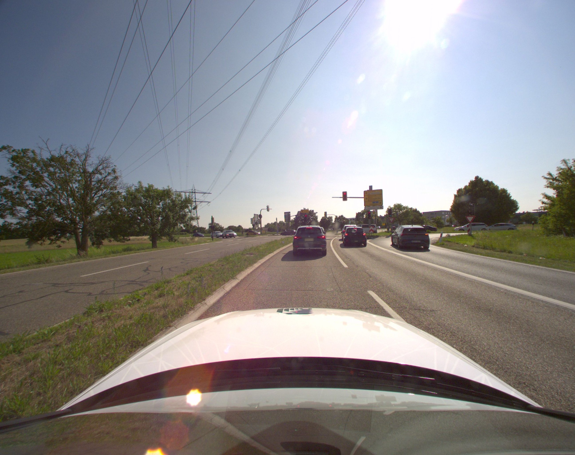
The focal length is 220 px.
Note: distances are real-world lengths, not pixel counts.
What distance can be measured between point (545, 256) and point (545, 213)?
1387cm

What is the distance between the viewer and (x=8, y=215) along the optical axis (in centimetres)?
1158

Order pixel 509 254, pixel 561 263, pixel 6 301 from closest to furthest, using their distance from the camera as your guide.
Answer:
1. pixel 6 301
2. pixel 561 263
3. pixel 509 254

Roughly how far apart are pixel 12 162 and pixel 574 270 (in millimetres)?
23842

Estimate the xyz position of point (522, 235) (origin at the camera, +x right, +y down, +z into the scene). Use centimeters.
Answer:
(2092, 84, 1950)

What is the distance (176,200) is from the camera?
1982cm

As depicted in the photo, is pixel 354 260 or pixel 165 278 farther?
pixel 354 260

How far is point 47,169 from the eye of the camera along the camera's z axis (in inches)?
470

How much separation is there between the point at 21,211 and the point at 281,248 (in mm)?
15957

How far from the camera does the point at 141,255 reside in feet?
41.5

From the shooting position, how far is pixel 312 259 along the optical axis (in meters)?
10.4

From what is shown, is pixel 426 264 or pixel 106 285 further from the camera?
pixel 426 264

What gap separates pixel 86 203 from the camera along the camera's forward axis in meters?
12.6

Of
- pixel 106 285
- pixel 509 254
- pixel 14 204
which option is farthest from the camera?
pixel 14 204

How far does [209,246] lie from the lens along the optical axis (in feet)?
59.5

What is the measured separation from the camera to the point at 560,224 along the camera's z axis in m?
16.6

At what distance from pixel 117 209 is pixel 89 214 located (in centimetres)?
421

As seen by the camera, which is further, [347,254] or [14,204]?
[14,204]

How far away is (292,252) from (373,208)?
2121 centimetres

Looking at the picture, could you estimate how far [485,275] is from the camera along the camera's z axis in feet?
20.8

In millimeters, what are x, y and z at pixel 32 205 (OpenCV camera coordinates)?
(-14401, -1113, 11960)

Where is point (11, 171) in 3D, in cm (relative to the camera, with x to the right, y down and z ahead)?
(-1641, -314, 1260)

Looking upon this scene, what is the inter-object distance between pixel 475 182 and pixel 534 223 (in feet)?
76.7
